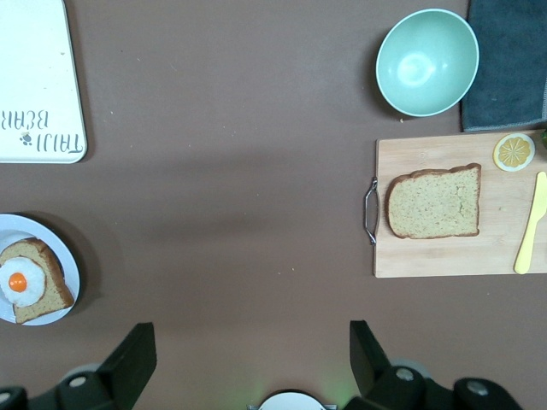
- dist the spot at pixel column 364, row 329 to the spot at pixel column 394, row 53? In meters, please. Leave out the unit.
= 0.445
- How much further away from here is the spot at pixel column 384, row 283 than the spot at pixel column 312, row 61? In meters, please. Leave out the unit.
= 0.092
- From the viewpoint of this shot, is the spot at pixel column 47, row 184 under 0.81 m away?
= yes
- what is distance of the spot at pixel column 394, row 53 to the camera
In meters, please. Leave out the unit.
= 0.466
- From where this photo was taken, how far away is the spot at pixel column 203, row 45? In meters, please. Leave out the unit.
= 0.494
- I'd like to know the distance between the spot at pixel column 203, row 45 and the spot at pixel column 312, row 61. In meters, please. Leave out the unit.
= 0.165
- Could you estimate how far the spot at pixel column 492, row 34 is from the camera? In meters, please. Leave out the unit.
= 0.464
